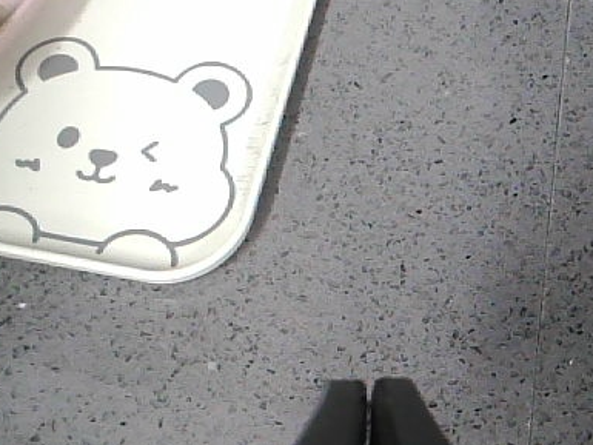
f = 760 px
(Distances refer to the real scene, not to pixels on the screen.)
The spot at (68, 442) and the spot at (108, 99) are fifteen centimetres apart.
The real-world distance between the spot at (362, 276) and the spot at (53, 321) is approximately twelve centimetres.
The image puts the spot at (404, 253) at a depth of thirty centimetres.
The estimated distance from the spot at (404, 253) to the spot at (159, 62) is fourteen centimetres.
The camera's distance to the spot at (108, 99) comes out to thirty-four centimetres.
Relative to the camera, the spot at (53, 321) sits at a depth of thirty centimetres.
Relative to the camera, the spot at (159, 62) sits at a depth of thirty-five centimetres.
